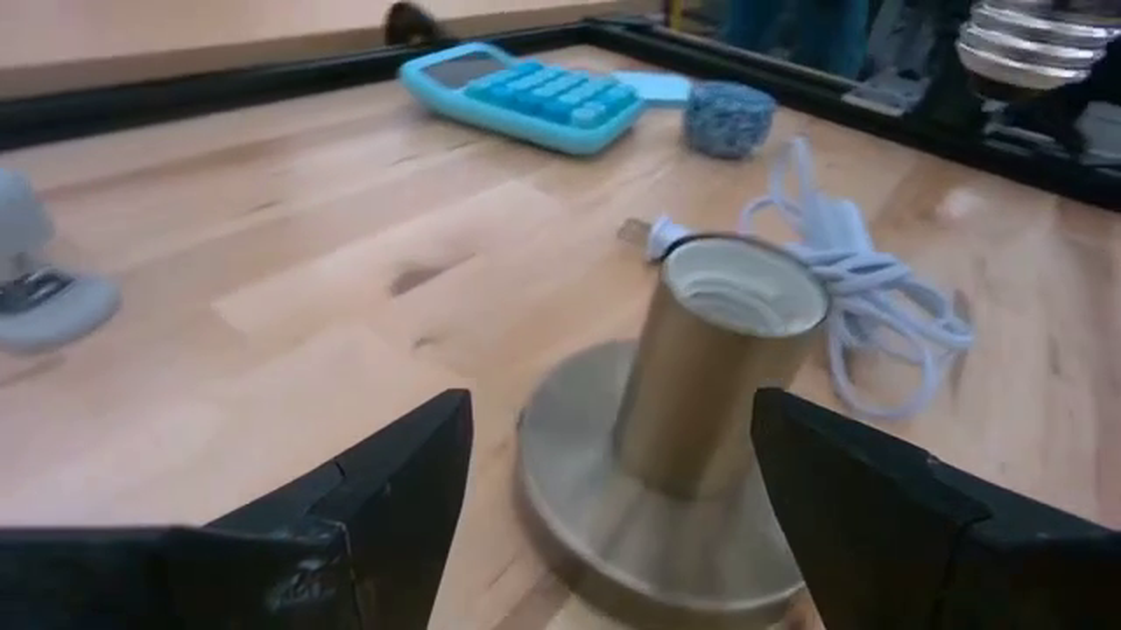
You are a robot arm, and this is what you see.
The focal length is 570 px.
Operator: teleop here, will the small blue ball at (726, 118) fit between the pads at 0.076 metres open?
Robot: Yes
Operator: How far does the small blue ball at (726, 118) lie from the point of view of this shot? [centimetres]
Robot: Around 38.3 centimetres.
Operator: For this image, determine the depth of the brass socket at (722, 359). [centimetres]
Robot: 12.9 centimetres or so.
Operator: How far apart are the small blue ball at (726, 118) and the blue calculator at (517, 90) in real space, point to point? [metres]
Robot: About 0.143 metres apart.
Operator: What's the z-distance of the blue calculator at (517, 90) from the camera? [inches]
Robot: 15.2 inches.
